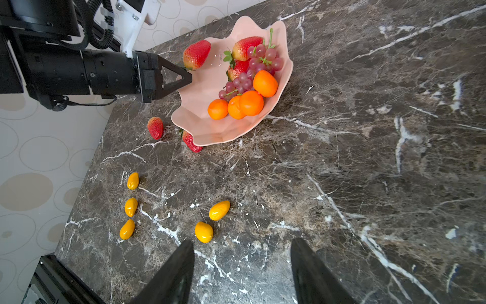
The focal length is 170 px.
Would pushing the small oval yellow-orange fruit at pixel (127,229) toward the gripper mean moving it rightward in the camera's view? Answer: yes
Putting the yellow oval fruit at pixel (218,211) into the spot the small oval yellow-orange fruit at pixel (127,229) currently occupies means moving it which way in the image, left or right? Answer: left
